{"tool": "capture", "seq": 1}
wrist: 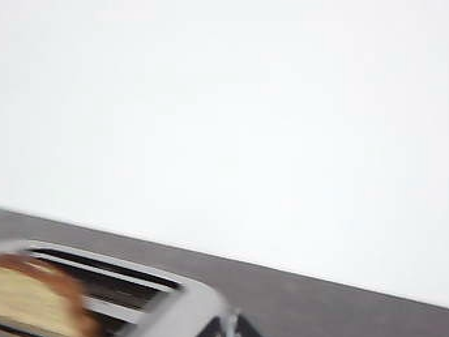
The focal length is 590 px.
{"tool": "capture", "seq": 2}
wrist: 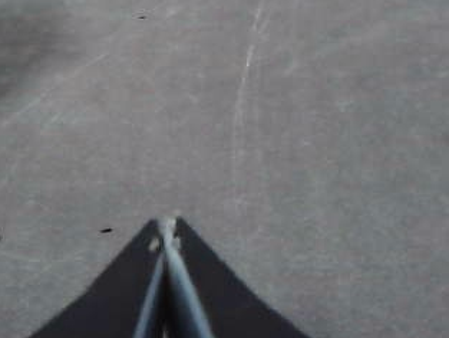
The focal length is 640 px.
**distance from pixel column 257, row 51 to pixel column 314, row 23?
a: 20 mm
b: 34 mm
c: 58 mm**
c

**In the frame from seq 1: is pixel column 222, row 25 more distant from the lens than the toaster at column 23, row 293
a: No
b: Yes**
b

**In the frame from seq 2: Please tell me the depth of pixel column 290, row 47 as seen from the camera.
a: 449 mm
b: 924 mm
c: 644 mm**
a

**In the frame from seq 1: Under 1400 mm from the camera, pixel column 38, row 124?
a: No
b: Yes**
b

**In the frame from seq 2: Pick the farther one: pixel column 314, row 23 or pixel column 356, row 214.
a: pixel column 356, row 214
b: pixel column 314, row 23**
b

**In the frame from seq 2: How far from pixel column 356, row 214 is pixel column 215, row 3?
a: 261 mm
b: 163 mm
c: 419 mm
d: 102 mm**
a

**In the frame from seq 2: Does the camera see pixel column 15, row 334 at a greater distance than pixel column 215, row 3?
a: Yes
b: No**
b

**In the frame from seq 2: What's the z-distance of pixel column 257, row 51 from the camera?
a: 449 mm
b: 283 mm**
a

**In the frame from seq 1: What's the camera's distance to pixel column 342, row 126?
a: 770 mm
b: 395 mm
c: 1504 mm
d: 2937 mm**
a

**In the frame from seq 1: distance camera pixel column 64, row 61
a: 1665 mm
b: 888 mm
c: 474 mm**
b

